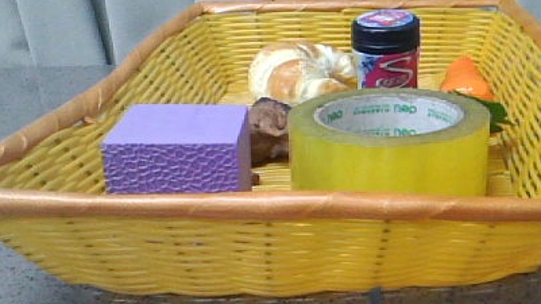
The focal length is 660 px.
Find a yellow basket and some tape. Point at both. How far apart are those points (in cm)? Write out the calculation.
Yellow basket: at (327, 243), depth ≈ 26.4 cm
Tape: at (390, 139), depth ≈ 32.0 cm
Offset across the image ≈ 5.4 cm
Depth offset = 32.0 − 26.4 = 5.6 cm
Total distance = √(offset across the image² + depth offset²) = √(5.4² + 5.6²) = 7.8 cm
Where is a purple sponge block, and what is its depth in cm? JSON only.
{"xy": [177, 147], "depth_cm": 29.9}
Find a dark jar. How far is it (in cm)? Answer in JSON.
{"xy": [387, 50], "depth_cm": 44.9}
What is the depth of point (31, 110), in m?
0.606
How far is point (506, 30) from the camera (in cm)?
53.3
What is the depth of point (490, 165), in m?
0.423
